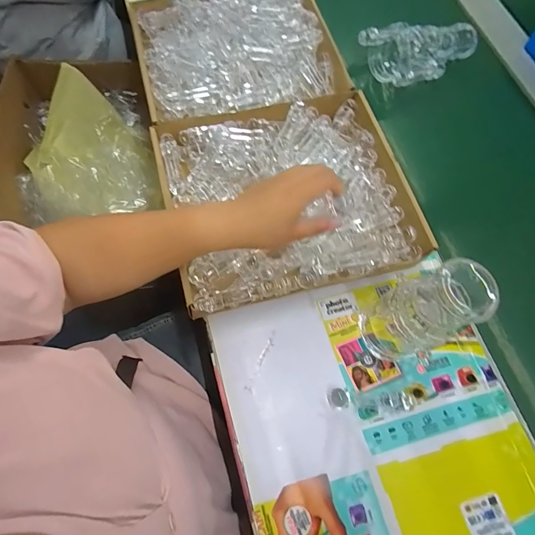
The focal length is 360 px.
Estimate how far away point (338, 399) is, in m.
0.412
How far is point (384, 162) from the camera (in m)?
0.459
